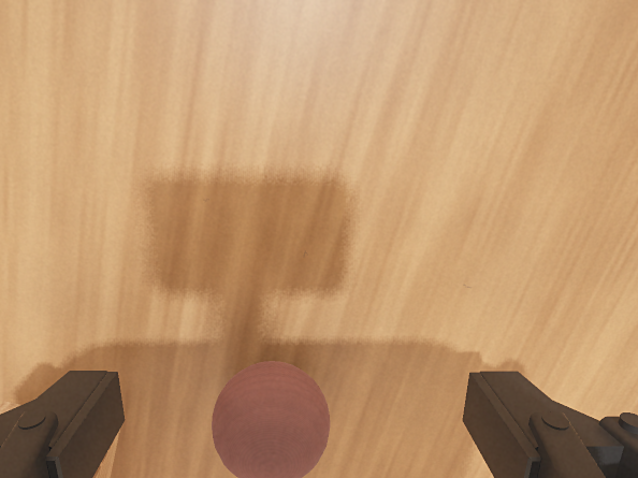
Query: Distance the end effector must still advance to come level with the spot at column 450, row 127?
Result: 1.6 cm
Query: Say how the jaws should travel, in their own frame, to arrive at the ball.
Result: Left: 0.5 cm, down: 0.0 cm, back: 1.0 cm
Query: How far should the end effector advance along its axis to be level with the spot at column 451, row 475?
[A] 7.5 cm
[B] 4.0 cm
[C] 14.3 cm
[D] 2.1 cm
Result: D
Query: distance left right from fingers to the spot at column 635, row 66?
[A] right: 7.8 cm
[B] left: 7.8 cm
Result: A
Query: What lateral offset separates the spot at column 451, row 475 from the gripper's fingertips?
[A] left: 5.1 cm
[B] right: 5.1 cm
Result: B
